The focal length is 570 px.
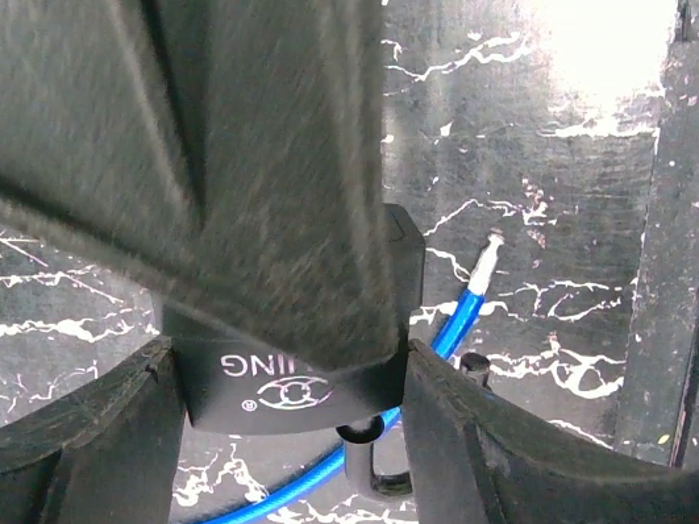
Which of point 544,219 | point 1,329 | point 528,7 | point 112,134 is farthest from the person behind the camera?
point 1,329

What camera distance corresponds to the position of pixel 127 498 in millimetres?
91

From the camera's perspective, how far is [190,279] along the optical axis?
2.75 inches

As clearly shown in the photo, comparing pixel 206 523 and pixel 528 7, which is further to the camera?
pixel 206 523

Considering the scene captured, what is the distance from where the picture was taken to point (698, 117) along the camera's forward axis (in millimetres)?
275

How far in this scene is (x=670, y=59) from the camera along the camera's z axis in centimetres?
26.8

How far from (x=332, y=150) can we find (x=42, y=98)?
1.26 inches

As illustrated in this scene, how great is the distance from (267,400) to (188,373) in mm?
19

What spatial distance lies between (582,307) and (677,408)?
0.08 metres

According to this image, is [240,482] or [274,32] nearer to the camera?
[274,32]

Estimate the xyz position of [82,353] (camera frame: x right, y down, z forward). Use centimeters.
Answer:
(-18.8, 6.4, 38.3)

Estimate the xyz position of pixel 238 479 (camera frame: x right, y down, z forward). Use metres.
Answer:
(-0.078, 0.154, 0.392)

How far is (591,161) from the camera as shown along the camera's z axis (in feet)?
0.94

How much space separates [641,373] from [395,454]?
0.489 feet

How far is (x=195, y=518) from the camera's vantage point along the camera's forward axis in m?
0.41

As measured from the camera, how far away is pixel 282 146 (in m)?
0.07

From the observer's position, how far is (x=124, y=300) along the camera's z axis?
362 millimetres

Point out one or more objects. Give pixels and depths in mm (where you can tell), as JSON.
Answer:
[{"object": "mat", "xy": [611, 9], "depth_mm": 265}, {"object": "black block", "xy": [281, 370]}]
